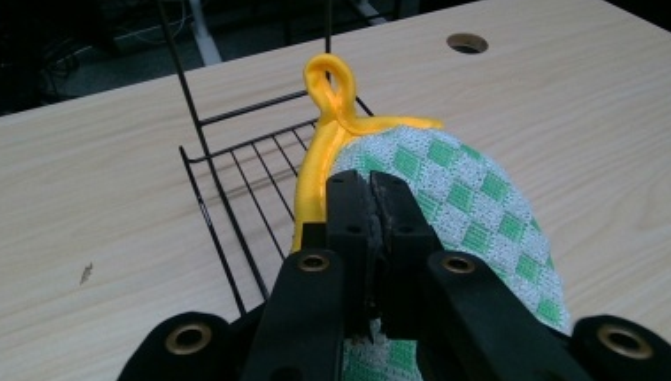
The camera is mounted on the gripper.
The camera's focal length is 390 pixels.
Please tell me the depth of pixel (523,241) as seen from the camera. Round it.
14 cm.
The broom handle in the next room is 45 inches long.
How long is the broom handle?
The broom handle is 45 inches long.
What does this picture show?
A black robot gripper is in front of a green and white checked cloth item with yellow trim and a loop, with a black wire rack behind it on a light wooden table.
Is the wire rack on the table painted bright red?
No, the wire rack is black.
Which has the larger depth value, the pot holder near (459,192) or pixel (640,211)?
Pixel (640,211).
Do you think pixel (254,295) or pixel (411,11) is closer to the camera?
Pixel (254,295).
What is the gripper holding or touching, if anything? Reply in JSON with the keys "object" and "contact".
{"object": "checked cloth item with yellow trim", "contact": "appears to be holding or touching it"}
